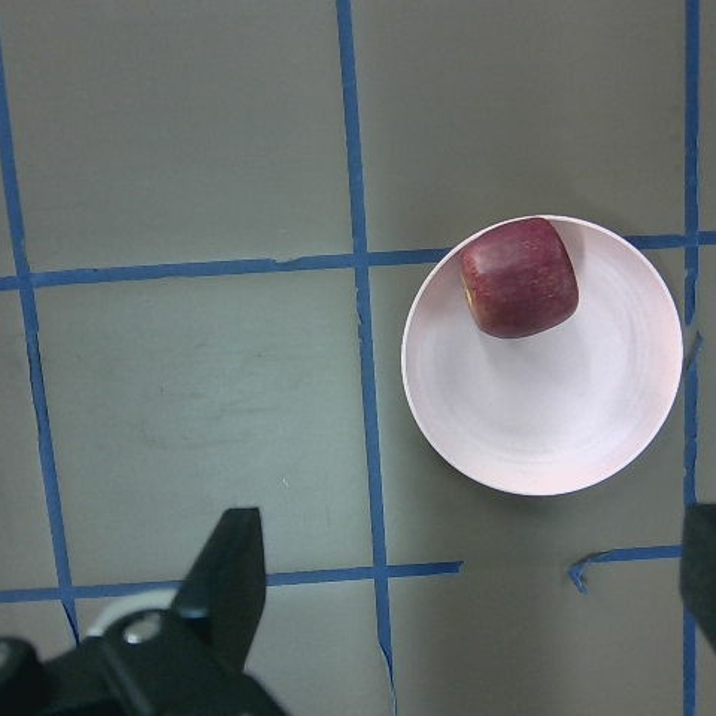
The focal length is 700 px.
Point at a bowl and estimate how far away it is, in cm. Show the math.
Position in the image: (543, 413)
Edges: (402, 355), (682, 355)
Span in pixels = 682 − 402 = 280 px
Actual span ≈ 19.6 cm
Depth = focal length × actual span / span in pixels = 700 × 19.6 / 280 = 49.0 cm
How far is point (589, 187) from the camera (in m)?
0.497
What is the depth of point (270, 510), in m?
0.524
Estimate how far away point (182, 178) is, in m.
0.487
